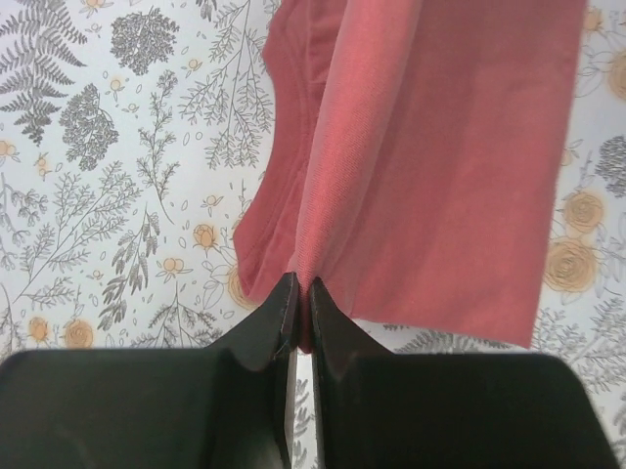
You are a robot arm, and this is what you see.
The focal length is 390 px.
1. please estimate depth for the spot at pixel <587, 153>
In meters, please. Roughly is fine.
about 0.28 m
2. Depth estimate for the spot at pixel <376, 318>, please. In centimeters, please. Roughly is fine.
about 26 cm
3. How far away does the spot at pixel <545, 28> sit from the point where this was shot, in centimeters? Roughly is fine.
about 27 cm
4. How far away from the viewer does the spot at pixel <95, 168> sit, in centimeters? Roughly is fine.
about 33 cm
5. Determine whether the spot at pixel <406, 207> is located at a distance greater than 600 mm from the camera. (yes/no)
no
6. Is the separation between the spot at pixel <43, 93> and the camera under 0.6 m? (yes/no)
yes
